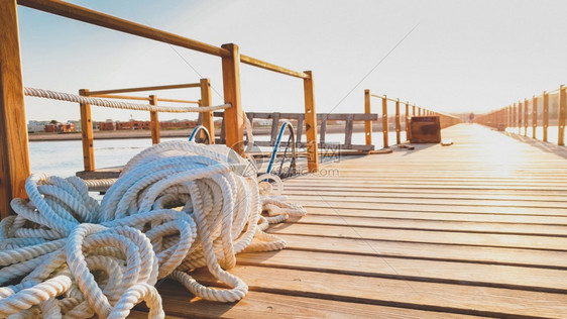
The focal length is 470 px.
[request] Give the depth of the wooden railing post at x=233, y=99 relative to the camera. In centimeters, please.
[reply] 327.7 cm
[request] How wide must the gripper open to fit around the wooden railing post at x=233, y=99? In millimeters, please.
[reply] 114 mm
